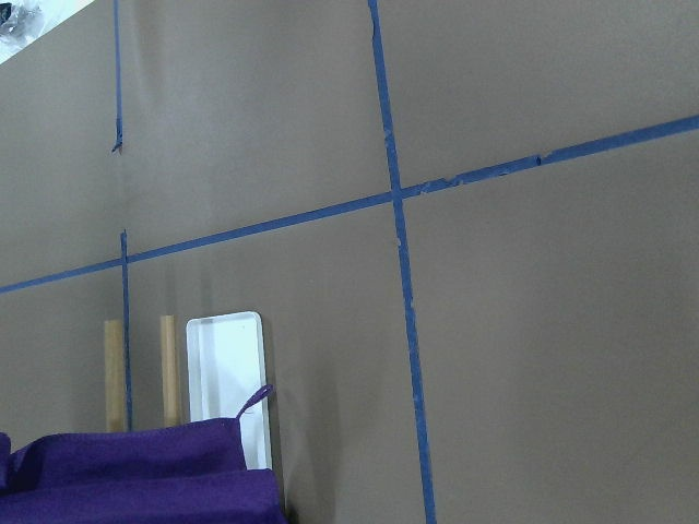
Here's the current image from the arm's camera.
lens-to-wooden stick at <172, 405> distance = 46.4 cm
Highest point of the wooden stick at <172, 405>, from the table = 10.5 cm
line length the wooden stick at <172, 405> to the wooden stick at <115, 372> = 6.0 cm
